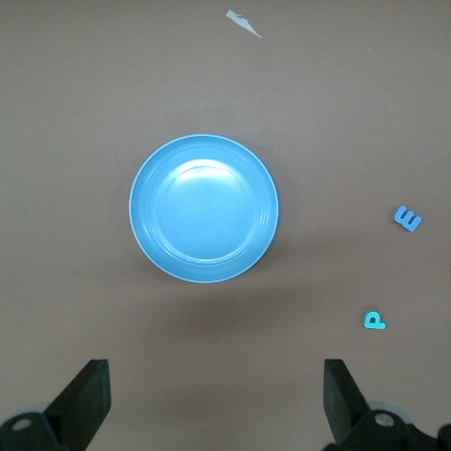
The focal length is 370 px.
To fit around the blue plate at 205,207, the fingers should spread 196 mm.
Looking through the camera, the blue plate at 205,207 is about 498 mm away.
